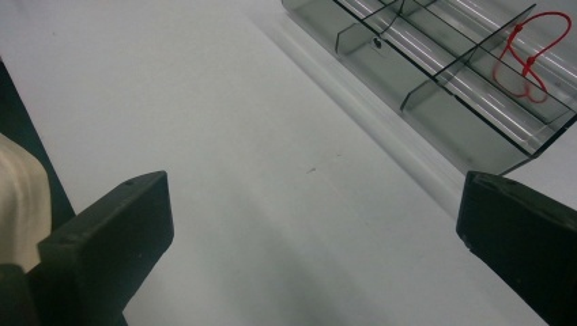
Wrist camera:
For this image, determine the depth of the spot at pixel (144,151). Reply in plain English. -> The spot at pixel (144,151) lies at roughly 180 mm from the camera.
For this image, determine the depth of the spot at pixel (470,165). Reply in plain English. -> The spot at pixel (470,165) lies at roughly 162 mm from the camera.
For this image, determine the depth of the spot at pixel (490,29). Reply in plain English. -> The spot at pixel (490,29) lies at roughly 219 mm from the camera.
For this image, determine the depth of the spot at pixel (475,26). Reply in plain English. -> The spot at pixel (475,26) lies at roughly 220 mm from the camera.
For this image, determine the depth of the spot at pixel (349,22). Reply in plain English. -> The spot at pixel (349,22) lies at roughly 224 mm from the camera.
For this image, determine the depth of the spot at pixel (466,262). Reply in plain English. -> The spot at pixel (466,262) lies at roughly 150 mm from the camera.
